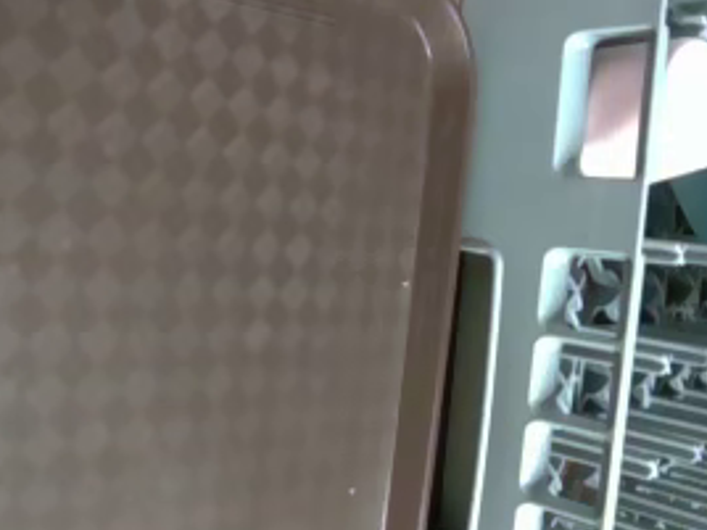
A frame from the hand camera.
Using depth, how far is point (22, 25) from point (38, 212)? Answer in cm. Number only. 5.9
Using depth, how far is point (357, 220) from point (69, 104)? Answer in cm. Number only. 14.2
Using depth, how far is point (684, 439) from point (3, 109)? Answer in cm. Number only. 45.7
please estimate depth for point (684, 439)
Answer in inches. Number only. 21.6
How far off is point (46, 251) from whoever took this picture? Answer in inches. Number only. 11.0
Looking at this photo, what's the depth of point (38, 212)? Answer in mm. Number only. 278
